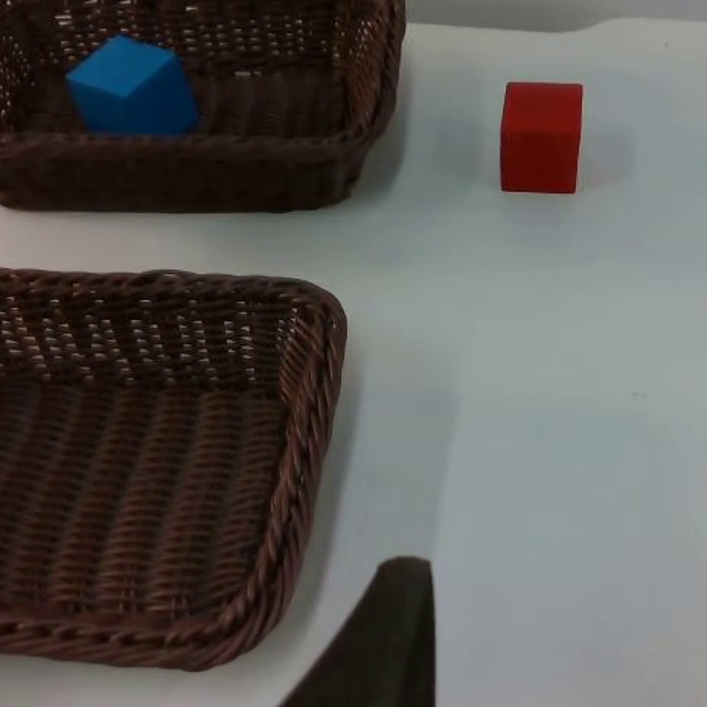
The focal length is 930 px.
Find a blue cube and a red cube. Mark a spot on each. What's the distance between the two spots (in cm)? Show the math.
Blue cube: pixel (131, 90), depth ≈ 56.3 cm
Red cube: pixel (541, 113), depth ≈ 57.0 cm
Offset in the image plane ≈ 24.7 cm
Depth offset = 57.0 - 56.3 = 0.7 cm
Distance = √(offset in the image plane² + depth offset²) = √(24.7² + 0.7²) = 24.7 cm
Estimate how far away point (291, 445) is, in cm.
39.9
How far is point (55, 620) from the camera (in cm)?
35.6
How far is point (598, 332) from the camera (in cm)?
51.9
